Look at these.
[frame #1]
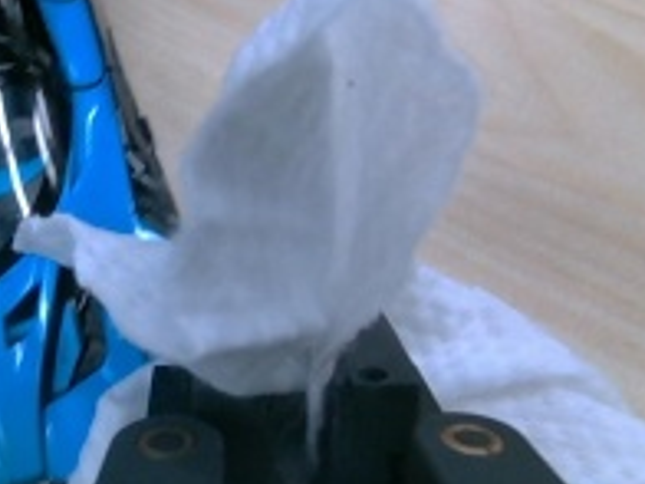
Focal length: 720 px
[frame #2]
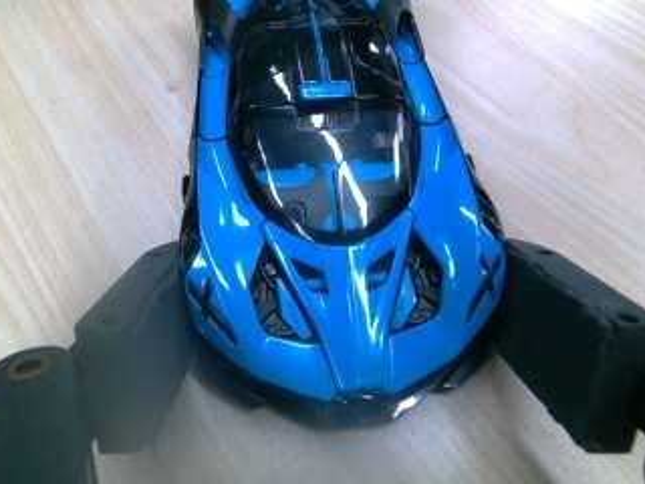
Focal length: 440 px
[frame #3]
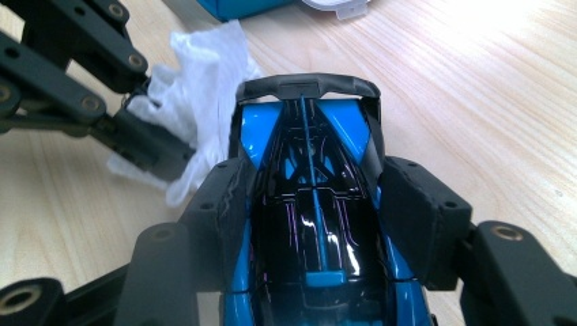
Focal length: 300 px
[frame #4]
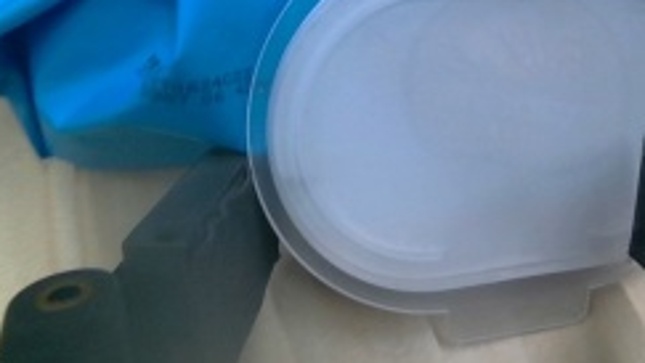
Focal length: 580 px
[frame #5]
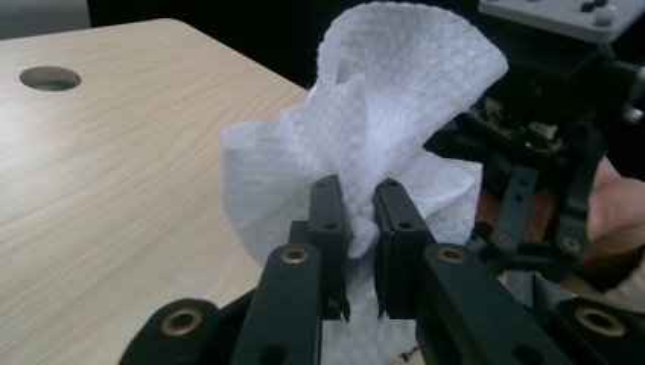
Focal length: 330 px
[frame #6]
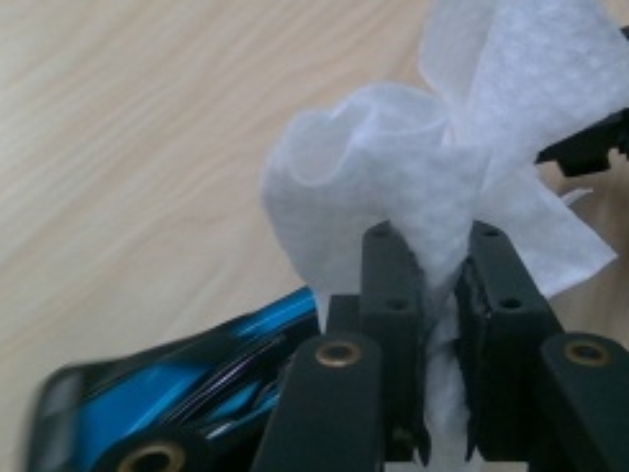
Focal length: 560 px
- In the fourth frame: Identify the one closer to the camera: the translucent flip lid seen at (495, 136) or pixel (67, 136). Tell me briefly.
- The translucent flip lid seen at (495, 136) is in front.
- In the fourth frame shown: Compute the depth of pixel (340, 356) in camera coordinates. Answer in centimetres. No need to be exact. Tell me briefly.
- Looks like 11 cm.
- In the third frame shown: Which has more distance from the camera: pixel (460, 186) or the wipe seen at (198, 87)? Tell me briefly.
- Pixel (460, 186) lies farther out.
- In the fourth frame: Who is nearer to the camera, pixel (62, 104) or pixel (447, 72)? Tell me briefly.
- Pixel (447, 72) is in front.
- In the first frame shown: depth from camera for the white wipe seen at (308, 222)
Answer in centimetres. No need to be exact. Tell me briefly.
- It's roughly 7 cm from the lens.
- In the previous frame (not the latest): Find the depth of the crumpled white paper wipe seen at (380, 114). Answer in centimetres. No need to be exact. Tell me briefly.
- It's 10 cm away.
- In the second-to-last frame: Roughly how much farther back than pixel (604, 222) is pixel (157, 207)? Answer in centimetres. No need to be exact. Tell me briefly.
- By about 13 cm.
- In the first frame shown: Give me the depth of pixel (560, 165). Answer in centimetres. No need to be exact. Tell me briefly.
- Somewhere near 13 cm.
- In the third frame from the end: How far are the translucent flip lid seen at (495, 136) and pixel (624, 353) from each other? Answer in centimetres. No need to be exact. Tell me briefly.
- The distance is about 5 cm.
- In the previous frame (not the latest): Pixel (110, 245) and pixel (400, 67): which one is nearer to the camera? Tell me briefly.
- The nearer one is pixel (400, 67).
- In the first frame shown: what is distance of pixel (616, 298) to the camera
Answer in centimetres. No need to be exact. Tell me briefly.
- That's 12 cm.
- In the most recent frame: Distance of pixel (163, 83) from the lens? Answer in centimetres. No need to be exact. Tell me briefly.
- Looks like 25 cm.
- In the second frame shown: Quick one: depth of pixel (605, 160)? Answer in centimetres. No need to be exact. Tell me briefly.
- It's roughly 13 cm from the lens.
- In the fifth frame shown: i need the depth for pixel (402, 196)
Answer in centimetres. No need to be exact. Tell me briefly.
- 9 cm, roughly.
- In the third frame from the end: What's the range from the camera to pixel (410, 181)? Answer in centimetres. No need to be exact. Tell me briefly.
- About 9 cm from the camera.
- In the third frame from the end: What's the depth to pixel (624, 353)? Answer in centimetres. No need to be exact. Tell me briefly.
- Depth: 10 cm.
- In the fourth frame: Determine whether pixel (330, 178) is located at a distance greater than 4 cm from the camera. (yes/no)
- Yes.
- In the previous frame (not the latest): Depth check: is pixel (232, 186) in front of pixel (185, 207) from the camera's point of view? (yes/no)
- Yes.
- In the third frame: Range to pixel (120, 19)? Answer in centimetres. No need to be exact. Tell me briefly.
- About 12 cm from the camera.
